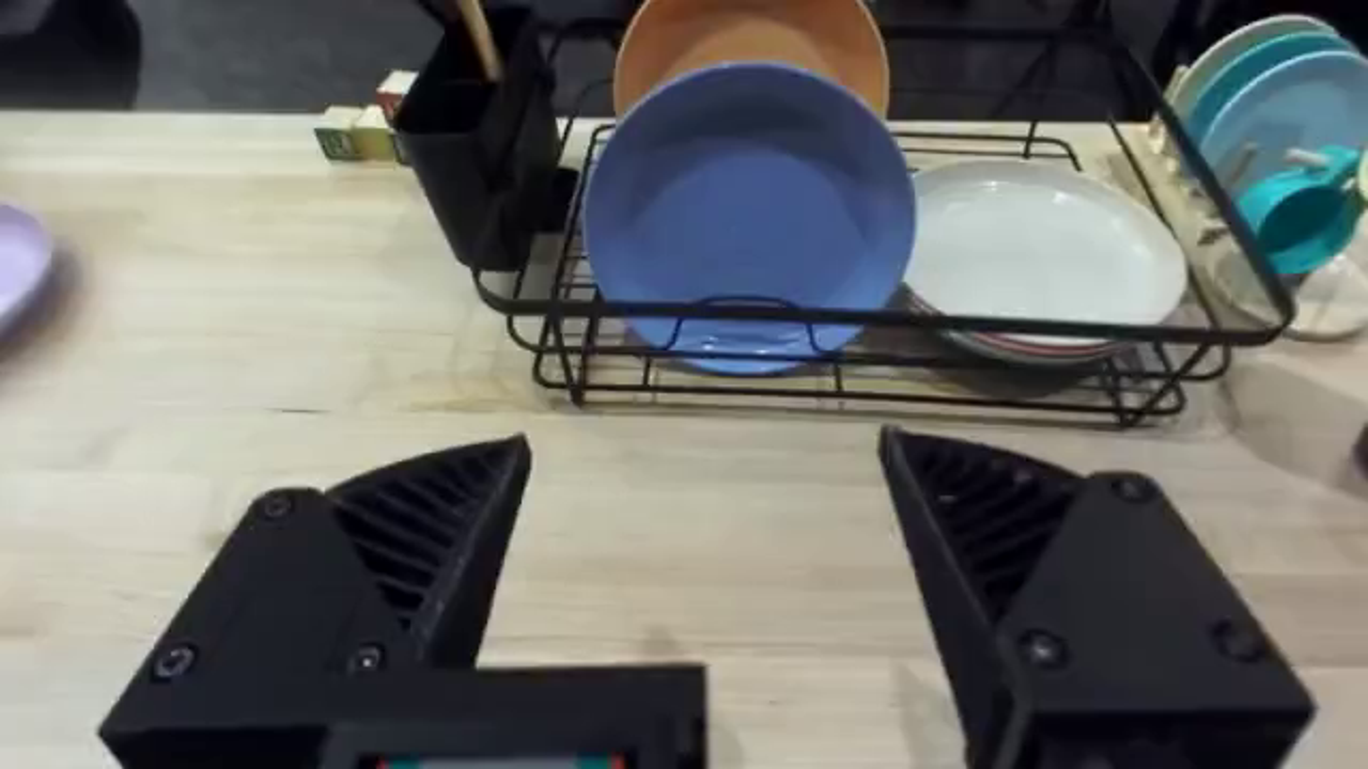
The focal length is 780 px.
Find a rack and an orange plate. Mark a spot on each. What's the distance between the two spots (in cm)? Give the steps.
Rack: pixel (900, 372), depth ≈ 47.2 cm
Orange plate: pixel (819, 35), depth ≈ 49.6 cm
Difference across the image ≈ 21.9 cm
Depth difference = 49.6 − 47.2 = 2.4 cm
Distance = √(difference across the image² + depth difference²) = √(21.9² + 2.4²) = 22.0 cm
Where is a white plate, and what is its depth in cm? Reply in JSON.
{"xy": [1042, 248], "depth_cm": 50.0}
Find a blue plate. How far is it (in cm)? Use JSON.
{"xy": [749, 199], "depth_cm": 42.4}
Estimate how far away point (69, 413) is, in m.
0.45
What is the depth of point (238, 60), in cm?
227.0
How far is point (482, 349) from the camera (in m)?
0.48
